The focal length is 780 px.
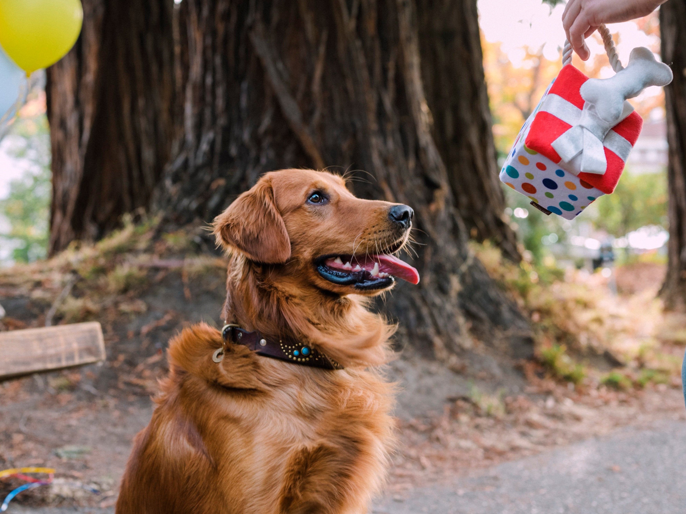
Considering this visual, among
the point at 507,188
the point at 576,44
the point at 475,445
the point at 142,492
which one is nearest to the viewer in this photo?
the point at 576,44

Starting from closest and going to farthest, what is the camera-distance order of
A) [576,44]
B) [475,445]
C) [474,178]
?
1. [576,44]
2. [475,445]
3. [474,178]

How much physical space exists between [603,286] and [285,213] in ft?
33.3

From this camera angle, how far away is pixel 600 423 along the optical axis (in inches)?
186

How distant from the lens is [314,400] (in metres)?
2.17

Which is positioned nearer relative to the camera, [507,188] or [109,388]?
[109,388]

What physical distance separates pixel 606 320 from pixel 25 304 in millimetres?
4364

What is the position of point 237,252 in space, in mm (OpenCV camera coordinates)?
(-323, -14, 2394)

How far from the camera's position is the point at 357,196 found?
15.9 feet

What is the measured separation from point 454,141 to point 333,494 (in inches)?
207

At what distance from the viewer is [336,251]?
2.39 meters

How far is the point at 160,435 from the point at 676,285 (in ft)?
22.5

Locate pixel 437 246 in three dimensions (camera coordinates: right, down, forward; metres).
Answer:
(0.64, -0.07, 5.22)

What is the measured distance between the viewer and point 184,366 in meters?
2.27

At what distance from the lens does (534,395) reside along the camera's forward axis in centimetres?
503

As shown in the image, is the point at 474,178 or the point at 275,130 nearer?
the point at 275,130

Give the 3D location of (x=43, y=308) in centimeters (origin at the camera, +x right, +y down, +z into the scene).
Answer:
(-198, 34, 524)

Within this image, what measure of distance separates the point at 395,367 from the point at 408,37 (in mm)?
2308

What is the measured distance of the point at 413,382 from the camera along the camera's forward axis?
473 centimetres

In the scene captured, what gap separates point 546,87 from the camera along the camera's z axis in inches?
65.1

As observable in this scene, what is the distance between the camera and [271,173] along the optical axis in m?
2.56

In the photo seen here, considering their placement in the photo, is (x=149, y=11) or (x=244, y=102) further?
(x=149, y=11)

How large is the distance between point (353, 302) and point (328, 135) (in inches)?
107
